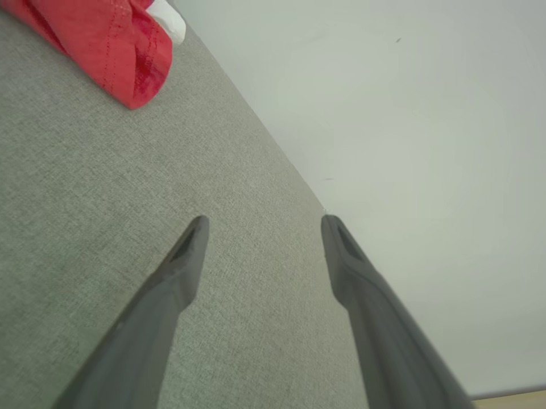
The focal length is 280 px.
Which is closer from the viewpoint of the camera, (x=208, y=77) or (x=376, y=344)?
(x=376, y=344)

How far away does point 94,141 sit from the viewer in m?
0.17

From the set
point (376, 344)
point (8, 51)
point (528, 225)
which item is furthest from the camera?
point (528, 225)

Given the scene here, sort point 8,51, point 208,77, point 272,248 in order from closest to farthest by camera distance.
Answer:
point 8,51, point 272,248, point 208,77

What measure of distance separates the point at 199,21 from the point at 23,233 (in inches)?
20.92

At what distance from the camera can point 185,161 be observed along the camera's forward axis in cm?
22.7

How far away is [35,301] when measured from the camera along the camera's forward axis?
117mm

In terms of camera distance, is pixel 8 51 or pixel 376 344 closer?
pixel 376 344

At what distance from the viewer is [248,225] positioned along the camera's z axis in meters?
0.26

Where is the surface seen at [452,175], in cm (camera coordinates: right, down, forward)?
(39.8, -6.5, 63.1)

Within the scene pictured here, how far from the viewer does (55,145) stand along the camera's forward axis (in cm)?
15.0

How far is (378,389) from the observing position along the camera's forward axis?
0.207ft

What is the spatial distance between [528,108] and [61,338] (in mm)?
763

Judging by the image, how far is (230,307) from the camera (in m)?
0.20

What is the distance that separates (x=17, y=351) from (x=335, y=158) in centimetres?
61.2

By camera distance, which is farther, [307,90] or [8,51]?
[307,90]

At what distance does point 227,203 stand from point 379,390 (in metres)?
0.20

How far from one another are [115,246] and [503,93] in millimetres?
685

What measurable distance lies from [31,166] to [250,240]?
0.545 ft

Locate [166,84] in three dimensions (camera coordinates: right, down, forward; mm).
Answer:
(-96, -108, 252)

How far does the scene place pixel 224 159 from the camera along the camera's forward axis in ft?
0.90

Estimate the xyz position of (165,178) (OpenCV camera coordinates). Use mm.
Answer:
(-78, -19, 203)

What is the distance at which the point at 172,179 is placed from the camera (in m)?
0.21
